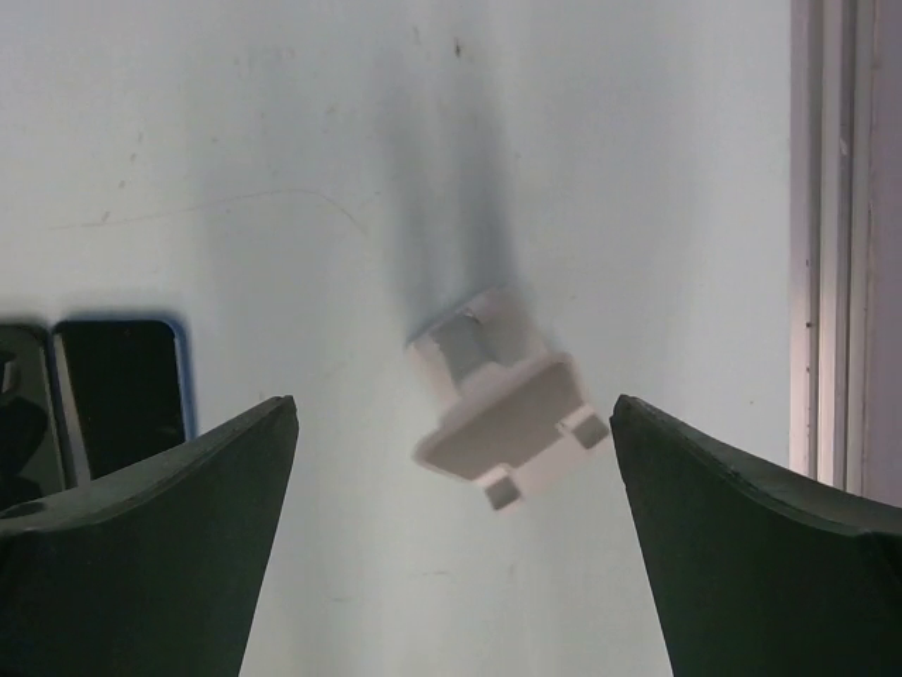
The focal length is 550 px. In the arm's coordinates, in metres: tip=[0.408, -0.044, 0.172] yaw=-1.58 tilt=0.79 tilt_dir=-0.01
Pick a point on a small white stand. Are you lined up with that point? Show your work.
Small white stand: at (517, 423)
Where the gripper would land if it went straight down: (454, 346)
Gap right in the image ≈ 0.025 m
Gap up in the image ≈ -0.023 m
Image right, in the arm's axes = (cos(yaw), sin(yaw)) = (cos(-1.58), sin(-1.58)) = (-0.009, -1.000)
Image up, in the arm's axes = (-sin(yaw), cos(yaw)) = (1.000, -0.009)
Move = gap right × image right + gap up × image up = 0.025 × (-0.009, -1.000) + (-0.023) × (1.000, -0.009) = (-0.023, -0.025) m
New position = tip + move = (0.408, -0.044) + (-0.023, -0.025) = (0.385, -0.069) m
Length of the move = √((-0.023)² + (-0.025)²) = 0.034 m
Lined up (within 0.02 m)? 0.034 ≥ 0.02, so no
